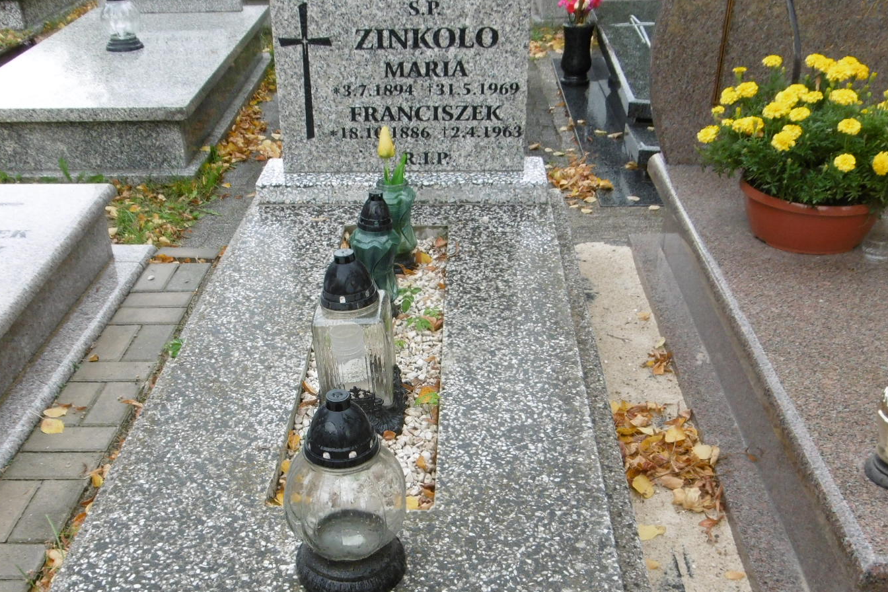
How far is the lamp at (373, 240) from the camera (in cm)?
208.5
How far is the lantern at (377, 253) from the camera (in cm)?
208.5
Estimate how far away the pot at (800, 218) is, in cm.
208.2
